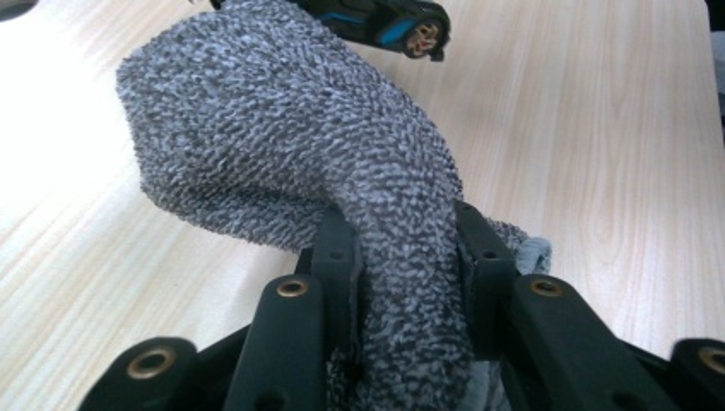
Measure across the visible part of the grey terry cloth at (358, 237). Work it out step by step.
True span ≈ 9.6 cm
Endpoints: (175, 26), (470, 366)
Apparent span = √((470 − 175)² + (366 − 26)²) = 450 px
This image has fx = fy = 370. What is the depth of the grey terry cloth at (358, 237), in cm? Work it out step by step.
Distance from the camera = focal length × true span / apparent span = 370 × 9.6 / 450 = 7.9 cm
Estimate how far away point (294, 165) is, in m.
0.08
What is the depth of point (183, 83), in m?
0.08
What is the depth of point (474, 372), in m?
0.07
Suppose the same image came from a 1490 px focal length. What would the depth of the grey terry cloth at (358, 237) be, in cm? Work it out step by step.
Distance from the camera = focal length × true span / apparent span = 1490 × 9.6 / 450 = 31.8 cm
